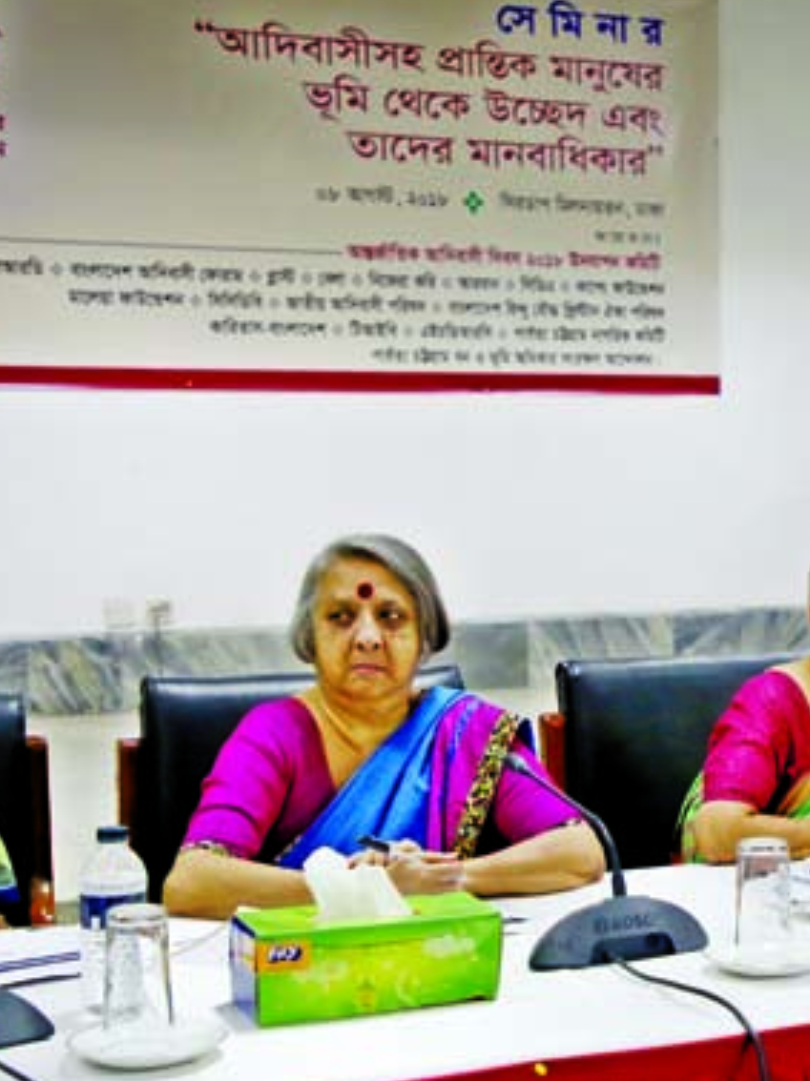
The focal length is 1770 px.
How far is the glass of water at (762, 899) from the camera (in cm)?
199.9
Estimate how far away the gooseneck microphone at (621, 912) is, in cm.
191.4
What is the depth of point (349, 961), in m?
1.724
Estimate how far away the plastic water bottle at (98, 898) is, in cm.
179.6
